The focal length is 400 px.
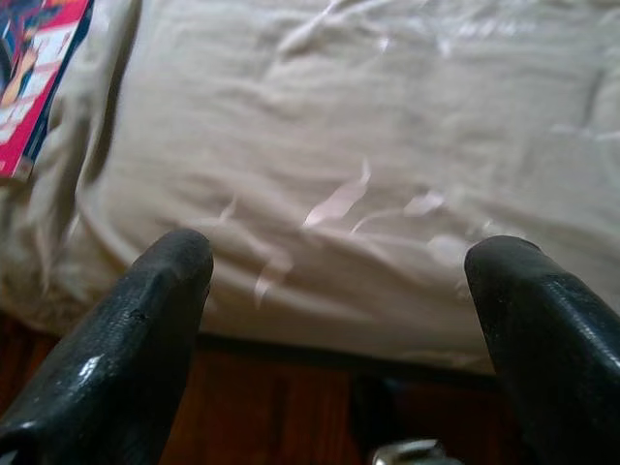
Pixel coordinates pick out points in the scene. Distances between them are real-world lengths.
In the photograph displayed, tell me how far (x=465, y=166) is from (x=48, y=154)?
302 millimetres

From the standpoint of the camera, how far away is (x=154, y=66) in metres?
0.313

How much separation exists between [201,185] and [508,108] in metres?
0.231

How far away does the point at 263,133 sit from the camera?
0.290m

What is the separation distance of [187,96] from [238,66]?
47 millimetres

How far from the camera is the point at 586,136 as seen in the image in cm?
27.5

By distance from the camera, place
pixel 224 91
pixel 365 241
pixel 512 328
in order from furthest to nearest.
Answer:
pixel 224 91 > pixel 365 241 > pixel 512 328

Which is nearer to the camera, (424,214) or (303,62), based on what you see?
(424,214)

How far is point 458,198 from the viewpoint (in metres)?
0.265

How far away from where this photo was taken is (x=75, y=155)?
288 millimetres

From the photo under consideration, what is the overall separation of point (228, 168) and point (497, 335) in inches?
9.14

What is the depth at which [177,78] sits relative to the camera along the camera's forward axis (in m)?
0.309

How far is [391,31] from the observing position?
1.032ft

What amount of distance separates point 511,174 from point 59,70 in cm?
34.8

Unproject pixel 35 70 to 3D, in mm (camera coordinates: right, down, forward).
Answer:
(-218, -127, 307)

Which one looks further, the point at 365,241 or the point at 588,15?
the point at 588,15

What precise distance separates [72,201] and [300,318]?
187 mm

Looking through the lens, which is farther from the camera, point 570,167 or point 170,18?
point 170,18

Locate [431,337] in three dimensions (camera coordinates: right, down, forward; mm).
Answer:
(84, 75, 277)

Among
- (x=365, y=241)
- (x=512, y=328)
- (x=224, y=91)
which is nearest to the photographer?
(x=512, y=328)

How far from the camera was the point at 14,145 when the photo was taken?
0.938 feet

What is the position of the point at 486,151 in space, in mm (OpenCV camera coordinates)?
(123, -56, 275)

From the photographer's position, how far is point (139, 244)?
27.8 centimetres
